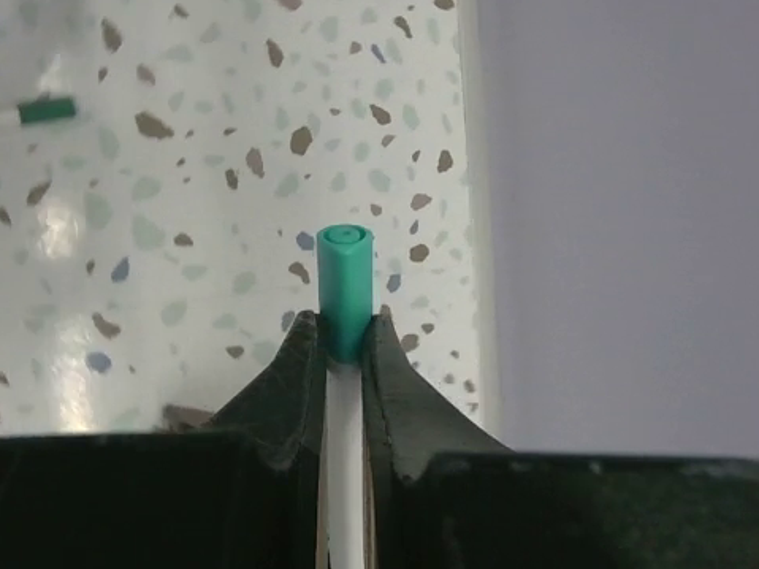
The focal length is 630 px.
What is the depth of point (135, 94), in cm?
38.6
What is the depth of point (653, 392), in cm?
42.5
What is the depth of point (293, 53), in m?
0.439
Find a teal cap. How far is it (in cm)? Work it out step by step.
Location: (344, 248)
Edge pixels: (345, 225), (345, 362)
Size in the image = 362 - 225 = 137 px
Actual size ~ 3.0 cm
Distance from the camera = focal length * actual size / size in the image = 630 * 3.0 / 137 = 13.8 cm
